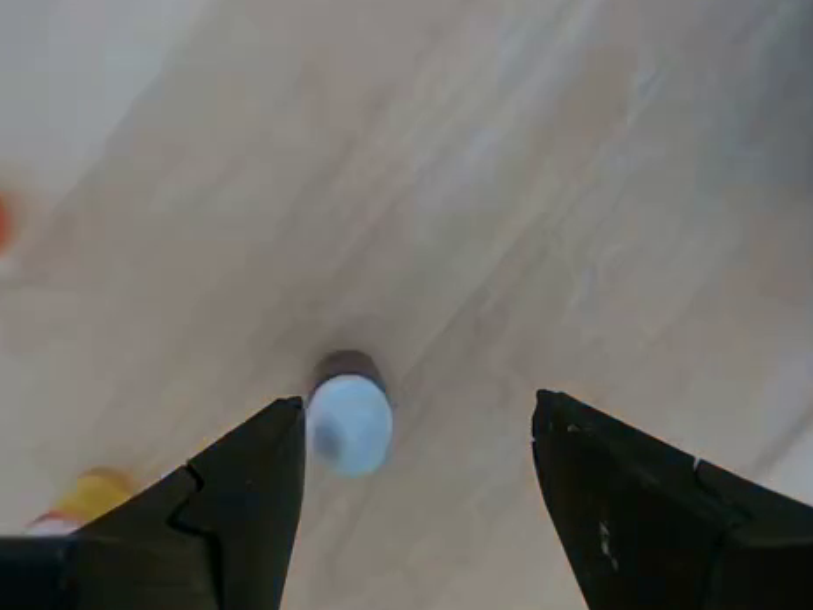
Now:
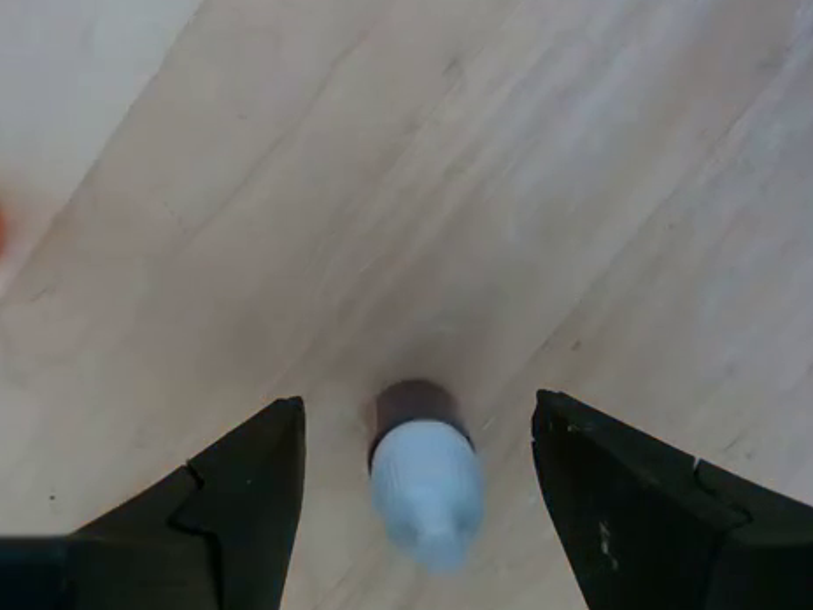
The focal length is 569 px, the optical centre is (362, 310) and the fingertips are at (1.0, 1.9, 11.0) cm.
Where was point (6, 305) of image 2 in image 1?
[7, 287]
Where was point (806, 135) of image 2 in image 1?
[643, 170]
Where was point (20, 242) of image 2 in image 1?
[22, 233]
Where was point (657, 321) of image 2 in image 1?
[538, 306]
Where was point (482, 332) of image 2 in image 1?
[402, 313]
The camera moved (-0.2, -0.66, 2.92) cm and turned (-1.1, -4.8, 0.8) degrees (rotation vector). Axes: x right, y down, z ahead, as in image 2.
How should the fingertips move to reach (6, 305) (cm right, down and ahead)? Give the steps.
Same point in image 1: (7, 287)
Lens distortion: small
Without the rotation = (7, 287) rotated by (1.1, 4.8, -0.8) degrees = (69, 282)
Disparity in x = 69 - 6 = 63 px
Pixels from centre = 69 - 362 = -293 px
Depth = (focal length × move right - pixels from centre × move ahead) / disparity = (569 × (-0.2) - (-293) × 2.92) / 63 = (-113.8 - (-855.56)) / 63 = 741.76 / 63 = 11.8 cm
Right of the camera = (x - centre x) × depth / focal length = (6 - 362) × 11.8 / 569 = -7.4 cm
Down from the camera = (y - centre y) × depth / focal length = (305 - 310) × 11.8 / 569 = -0.1 cm
From the fingertips = (right, down, depth) - fingertips = (-7.4, -0.1, 11.8) - (1.0, 1.9, 11.0) = (-8.4, -2.0, 0.8) cm
Between the fingers? no
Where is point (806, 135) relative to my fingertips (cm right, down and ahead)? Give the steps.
Same point in image 1: (643, 170)
Lens distortion: small
Without the rotation = (643, 170) rotated by (1.1, 4.8, -0.8) degrees = (704, 147)
Disparity in x = 704 - 806 = -102 px
Pixels from centre = 704 - 362 = 342 px
Depth = (focal length × move right - pixels from centre × move ahead) / disparity = (569 × (-0.2) - 342 × 2.92) / (-102) = (-113.8 - 998.64) / (-102) = -1112.44 / (-102) = 10.9 cm
Right of the camera = (x - centre x) × depth / focal length = (806 - 362) × 10.9 / 569 = 8.5 cm
Down from the camera = (y - centre y) × depth / focal length = (135 - 310) × 10.9 / 569 = -3.4 cm
From the fingertips = (right, down, depth) - fingertips = (8.5, -3.4, 10.9) - (1.0, 1.9, 11.0) = (7.5, -5.3, -0.1) cm
Between the fingers? no
